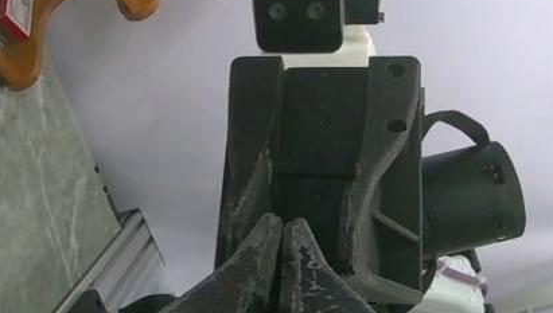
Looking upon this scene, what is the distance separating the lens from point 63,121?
704 mm

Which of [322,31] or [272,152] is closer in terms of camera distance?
[272,152]

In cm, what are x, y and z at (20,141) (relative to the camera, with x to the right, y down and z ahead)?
(-26.2, -1.5, 61.0)

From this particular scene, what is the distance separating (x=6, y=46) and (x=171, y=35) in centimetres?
20.5

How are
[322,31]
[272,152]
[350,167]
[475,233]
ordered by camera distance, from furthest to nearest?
1. [475,233]
2. [322,31]
3. [350,167]
4. [272,152]

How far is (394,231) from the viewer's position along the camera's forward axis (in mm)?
220

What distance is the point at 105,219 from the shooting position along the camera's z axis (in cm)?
73.1

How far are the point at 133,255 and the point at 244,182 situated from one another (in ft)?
2.038

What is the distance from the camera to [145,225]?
83.1cm

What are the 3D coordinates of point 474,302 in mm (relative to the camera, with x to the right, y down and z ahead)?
(182, 134, 522)

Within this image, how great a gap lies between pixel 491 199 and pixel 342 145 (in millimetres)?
107

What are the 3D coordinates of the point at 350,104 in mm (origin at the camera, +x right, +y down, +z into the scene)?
(32, -22, 247)

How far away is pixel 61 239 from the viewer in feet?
2.071

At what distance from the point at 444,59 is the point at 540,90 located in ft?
0.455

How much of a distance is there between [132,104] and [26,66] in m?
0.186

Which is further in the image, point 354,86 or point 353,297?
point 354,86

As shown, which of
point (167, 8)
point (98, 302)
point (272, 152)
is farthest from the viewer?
point (167, 8)

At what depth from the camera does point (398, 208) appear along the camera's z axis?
22.6cm

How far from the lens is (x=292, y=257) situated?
109mm

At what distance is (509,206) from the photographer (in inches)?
11.75

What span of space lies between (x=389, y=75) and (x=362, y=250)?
80 mm

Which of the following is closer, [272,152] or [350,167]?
[272,152]

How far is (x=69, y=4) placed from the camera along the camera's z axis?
74.6cm
